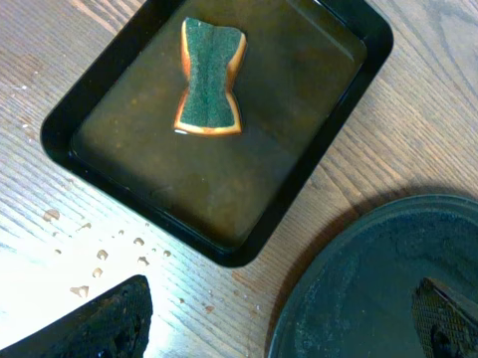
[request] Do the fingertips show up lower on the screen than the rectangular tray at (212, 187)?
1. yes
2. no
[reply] 1
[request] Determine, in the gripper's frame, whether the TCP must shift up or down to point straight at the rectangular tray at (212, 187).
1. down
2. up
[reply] 1
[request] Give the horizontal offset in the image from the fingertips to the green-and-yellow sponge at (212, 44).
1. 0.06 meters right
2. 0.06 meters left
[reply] 2
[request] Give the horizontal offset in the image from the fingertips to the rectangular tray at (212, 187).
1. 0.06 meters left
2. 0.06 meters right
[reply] 1
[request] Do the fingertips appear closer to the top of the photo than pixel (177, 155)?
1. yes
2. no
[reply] 2
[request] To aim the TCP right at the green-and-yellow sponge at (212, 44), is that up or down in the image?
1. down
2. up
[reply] 2
